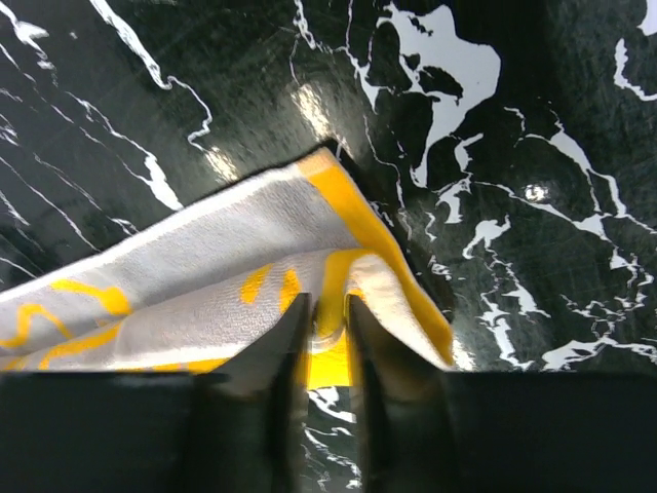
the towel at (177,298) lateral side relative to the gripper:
left
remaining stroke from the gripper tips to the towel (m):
0.035
